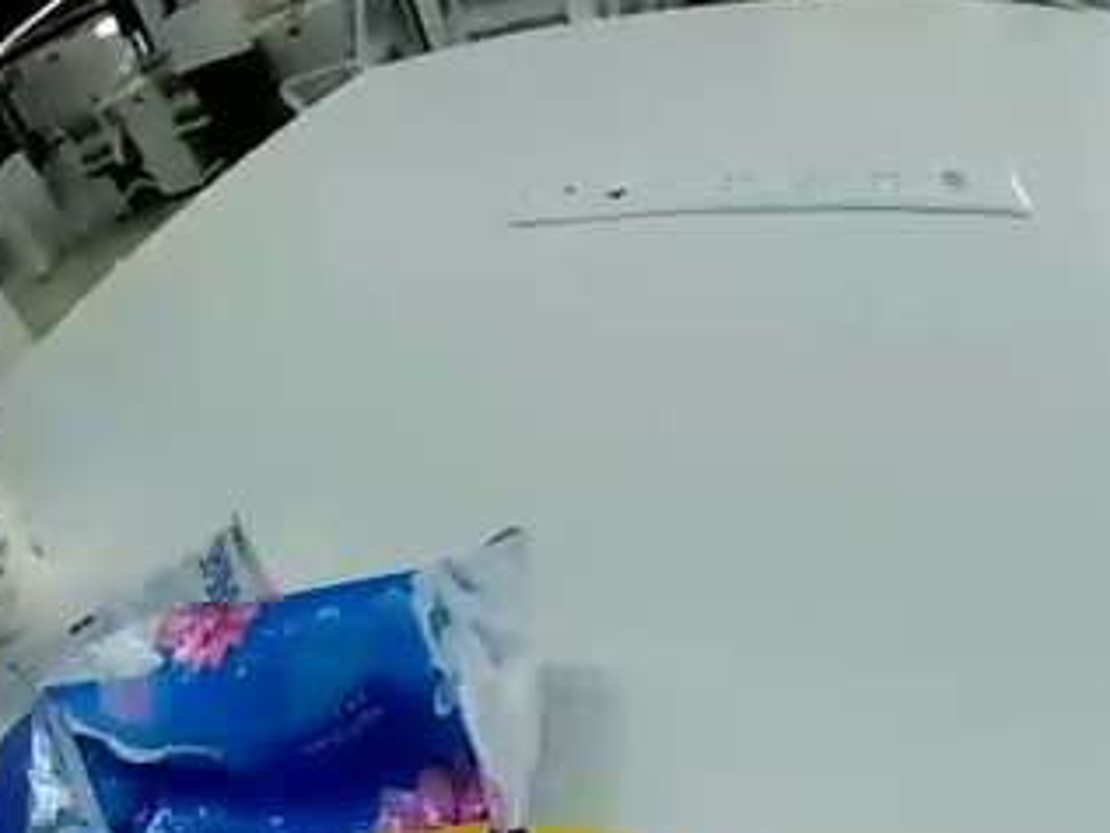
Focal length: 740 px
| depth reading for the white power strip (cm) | 32.3 |
